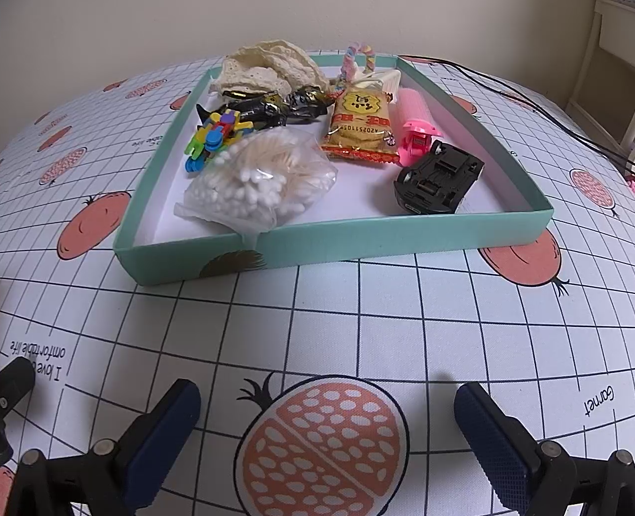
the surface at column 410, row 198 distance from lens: 0.14 m.
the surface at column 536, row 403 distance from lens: 0.10 m.
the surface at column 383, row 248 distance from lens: 0.15 m.
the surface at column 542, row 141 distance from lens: 0.26 m.
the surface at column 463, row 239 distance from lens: 0.15 m.
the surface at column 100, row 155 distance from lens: 0.25 m.
